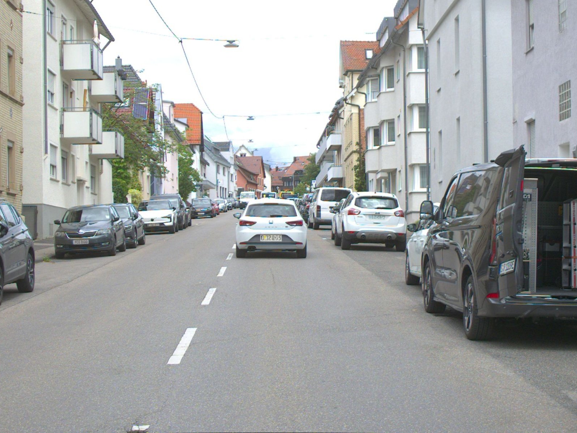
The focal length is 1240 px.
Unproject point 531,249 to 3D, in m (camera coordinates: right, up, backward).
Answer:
(2.54, -0.35, -12.93)

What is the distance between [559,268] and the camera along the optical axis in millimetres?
14796

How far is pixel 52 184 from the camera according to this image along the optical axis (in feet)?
154

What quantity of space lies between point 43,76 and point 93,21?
38.7ft

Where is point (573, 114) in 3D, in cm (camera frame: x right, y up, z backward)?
(608, 216, -2646)

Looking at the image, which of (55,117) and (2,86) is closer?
(2,86)

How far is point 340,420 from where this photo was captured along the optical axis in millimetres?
8548

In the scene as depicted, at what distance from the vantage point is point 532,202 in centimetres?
1297

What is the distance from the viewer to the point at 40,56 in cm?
4695

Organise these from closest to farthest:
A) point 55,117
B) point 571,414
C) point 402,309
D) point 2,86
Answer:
1. point 571,414
2. point 402,309
3. point 2,86
4. point 55,117

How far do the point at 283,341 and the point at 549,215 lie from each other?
122 inches

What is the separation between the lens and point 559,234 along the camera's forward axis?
15084 mm

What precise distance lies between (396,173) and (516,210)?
55024 mm

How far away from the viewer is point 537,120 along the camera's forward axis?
29.8 meters

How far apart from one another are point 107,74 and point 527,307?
42287mm

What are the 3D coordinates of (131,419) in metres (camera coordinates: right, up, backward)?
(-1.10, -1.40, -8.61)

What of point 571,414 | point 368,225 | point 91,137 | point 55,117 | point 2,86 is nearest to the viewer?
point 571,414

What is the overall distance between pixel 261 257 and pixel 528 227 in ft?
59.7

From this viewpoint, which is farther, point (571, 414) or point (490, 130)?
point (490, 130)

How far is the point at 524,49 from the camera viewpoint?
36.7 metres

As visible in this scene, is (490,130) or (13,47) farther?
(13,47)

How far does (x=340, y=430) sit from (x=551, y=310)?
4772 millimetres

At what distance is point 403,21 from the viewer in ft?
231
